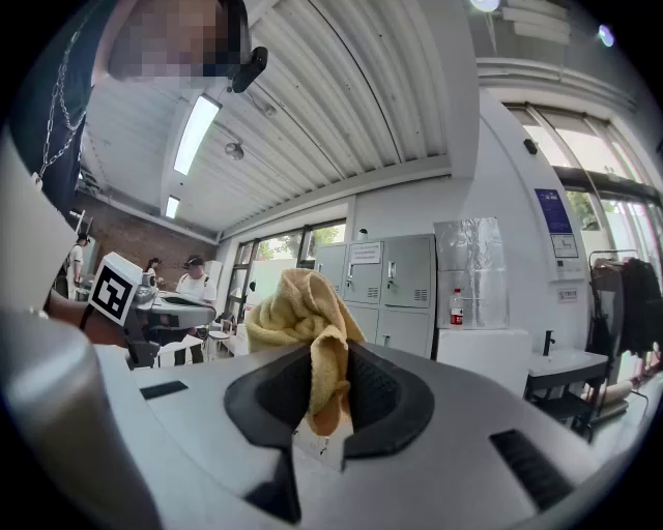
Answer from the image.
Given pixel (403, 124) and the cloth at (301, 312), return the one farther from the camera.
Pixel (403, 124)

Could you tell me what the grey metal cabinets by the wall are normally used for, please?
They are normally used for storing belongings securely.

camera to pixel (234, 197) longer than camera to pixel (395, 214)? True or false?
True

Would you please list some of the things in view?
There is a yellow cloth, grey lockers, a bottle with a red label, a sink, a rack of dark clothes, some windows and a few people.

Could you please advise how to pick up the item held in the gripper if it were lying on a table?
Pinch a fold and lift gently.

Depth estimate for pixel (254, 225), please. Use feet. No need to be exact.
10 feet

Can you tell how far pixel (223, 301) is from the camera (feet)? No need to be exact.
12 feet

